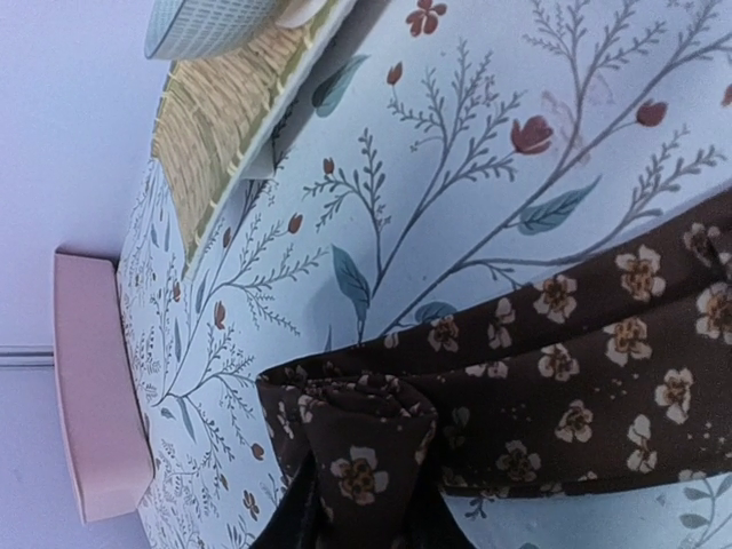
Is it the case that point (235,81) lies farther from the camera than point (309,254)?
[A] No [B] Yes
[B] Yes
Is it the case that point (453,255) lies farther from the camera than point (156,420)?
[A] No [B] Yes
[A] No
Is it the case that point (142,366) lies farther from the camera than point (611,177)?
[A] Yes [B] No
[A] Yes
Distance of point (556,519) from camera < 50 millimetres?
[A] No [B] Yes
[A] No
